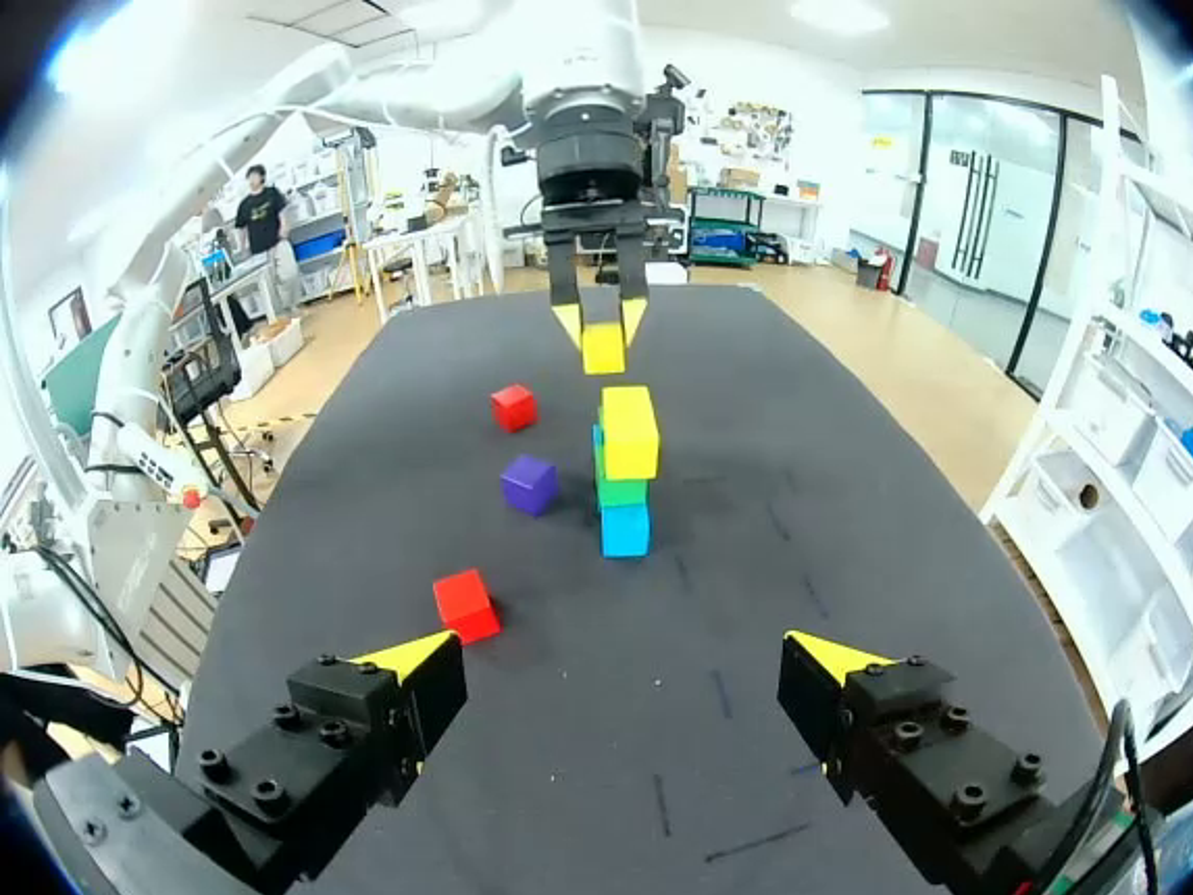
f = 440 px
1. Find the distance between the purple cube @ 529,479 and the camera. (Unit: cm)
31.1 centimetres.
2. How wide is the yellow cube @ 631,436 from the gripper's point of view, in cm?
3.1 centimetres.
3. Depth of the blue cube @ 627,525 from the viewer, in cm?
28.6 centimetres.
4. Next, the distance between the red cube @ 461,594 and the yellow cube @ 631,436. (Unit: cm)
13.5 centimetres.
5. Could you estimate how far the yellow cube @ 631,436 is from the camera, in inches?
9.9 inches.
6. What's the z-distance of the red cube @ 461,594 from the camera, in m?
0.235 metres.
